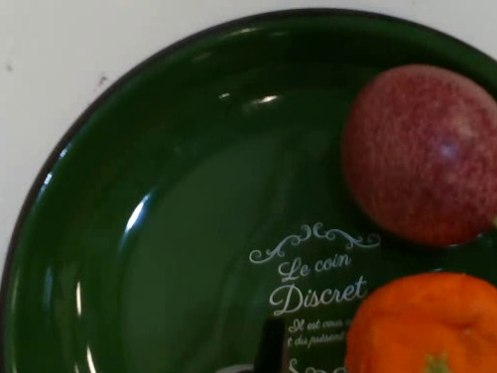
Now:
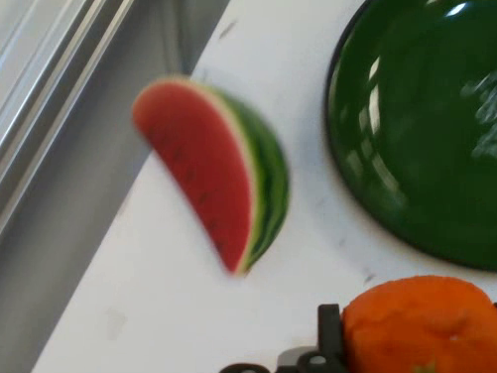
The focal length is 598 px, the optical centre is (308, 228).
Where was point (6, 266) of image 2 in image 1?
out of view
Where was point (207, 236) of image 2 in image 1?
out of view
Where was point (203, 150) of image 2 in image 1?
out of view
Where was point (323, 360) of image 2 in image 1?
on the gripper
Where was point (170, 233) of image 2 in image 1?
out of view
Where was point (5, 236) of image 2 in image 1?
out of view
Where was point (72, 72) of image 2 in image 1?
out of view
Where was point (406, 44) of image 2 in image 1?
[162, 179]
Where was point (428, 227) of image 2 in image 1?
out of view
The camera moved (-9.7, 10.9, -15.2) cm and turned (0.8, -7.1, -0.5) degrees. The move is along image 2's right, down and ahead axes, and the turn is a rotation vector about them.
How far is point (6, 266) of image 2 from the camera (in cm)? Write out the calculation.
Same point in image 1: out of view, so can't triangulate
Depth by eye ≈ 45.7 cm
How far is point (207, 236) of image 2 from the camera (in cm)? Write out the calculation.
Same point in image 1: out of view, so can't triangulate
Depth by eye ≈ 41.5 cm
